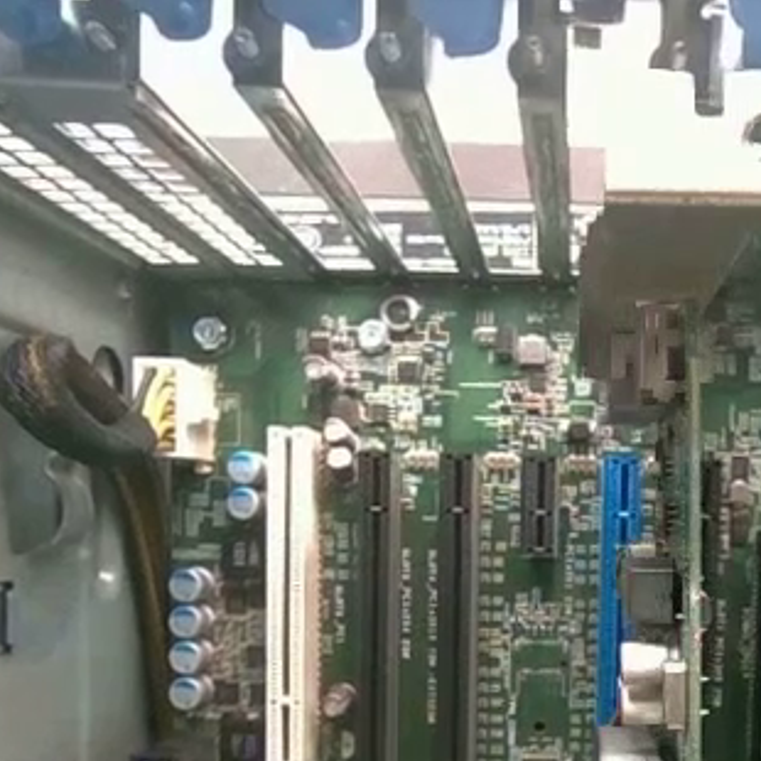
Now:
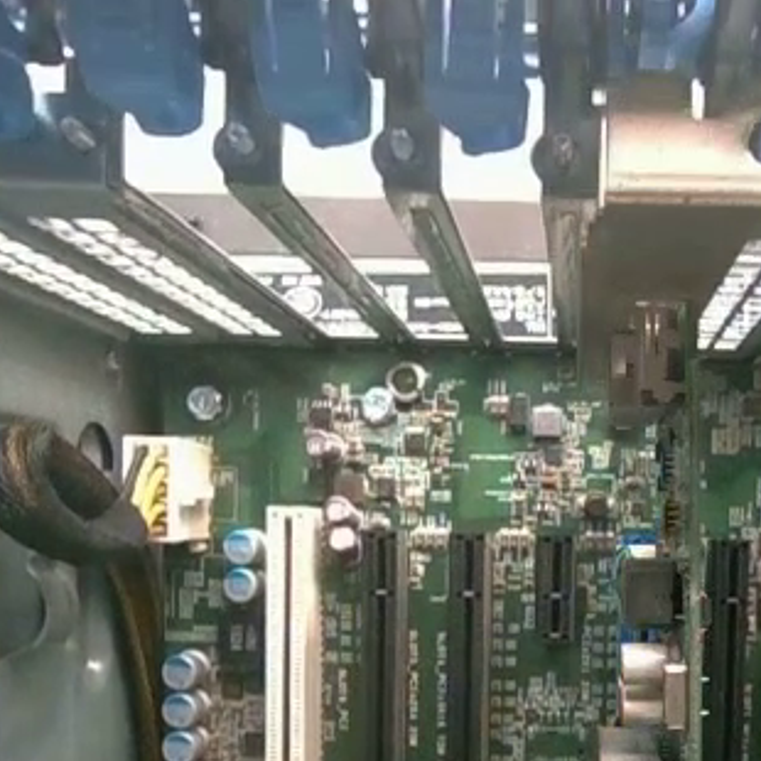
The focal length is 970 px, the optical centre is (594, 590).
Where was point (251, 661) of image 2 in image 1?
[254, 576]
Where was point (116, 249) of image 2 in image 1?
[132, 160]
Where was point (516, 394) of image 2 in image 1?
[503, 324]
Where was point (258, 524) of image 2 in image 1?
[260, 446]
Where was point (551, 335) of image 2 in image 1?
[535, 268]
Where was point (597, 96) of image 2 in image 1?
[564, 3]
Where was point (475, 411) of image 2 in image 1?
[464, 341]
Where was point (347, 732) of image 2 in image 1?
[343, 645]
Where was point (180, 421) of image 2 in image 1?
[186, 348]
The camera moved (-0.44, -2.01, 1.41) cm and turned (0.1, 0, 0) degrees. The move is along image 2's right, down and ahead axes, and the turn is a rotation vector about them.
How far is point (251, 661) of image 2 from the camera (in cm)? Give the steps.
Same point in image 1: (254, 576)
Lens distortion: small
Corrected for the turn = (254, 576) rotated by (-0.1, 0, 0) degrees = (254, 578)
Shift in y = 578 - 661 = -83 px
Pixels from centre = 578 - 590 = -12 px
Depth = (focal length × move down - pixels from centre × move ahead) / shift = (970 × (-2.01) - (-12) × 1.41) / (-83) = (-1949.7 - (-16.92)) / (-83) = -1932.78 / (-83) = 23.3 cm
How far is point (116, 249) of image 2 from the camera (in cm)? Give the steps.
Same point in image 1: (132, 160)
Lens distortion: small
Corrected for the turn = (132, 160) rotated by (-0.1, 0, 0) degrees = (132, 162)
Shift in y = 162 - 249 = -87 px
Pixels from centre = 162 - 590 = -428 px
Depth = (focal length × move down - pixels from centre × move ahead) / shift = (970 × (-2.01) - (-428) × 1.41) / (-87) = (-1949.7 - (-603.48)) / (-87) = -1346.22 / (-87) = 15.5 cm
